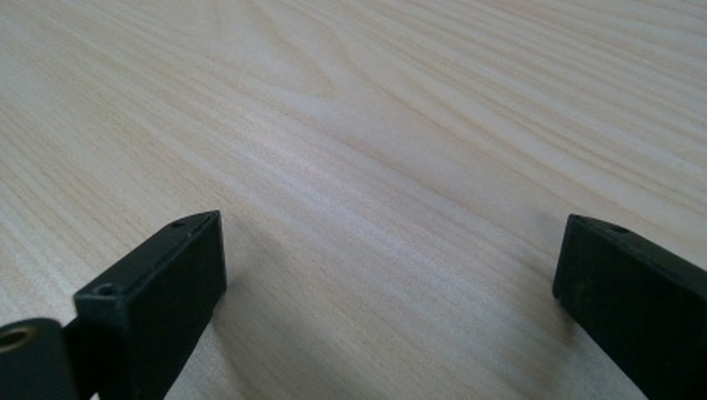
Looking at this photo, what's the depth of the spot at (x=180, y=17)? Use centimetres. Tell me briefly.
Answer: The distance between the lens and the spot at (x=180, y=17) is 15.0 cm.
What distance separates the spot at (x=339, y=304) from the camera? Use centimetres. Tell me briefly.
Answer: In camera coordinates, the spot at (x=339, y=304) has a depth of 9.7 cm.
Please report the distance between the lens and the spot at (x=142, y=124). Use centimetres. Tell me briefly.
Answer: The spot at (x=142, y=124) sits 12.5 cm from the camera.
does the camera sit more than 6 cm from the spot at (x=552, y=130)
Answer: Yes
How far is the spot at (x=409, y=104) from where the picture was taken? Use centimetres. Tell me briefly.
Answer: From the viewpoint of this photo, the spot at (x=409, y=104) is 12.8 cm away.
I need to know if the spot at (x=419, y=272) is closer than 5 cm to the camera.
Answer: No
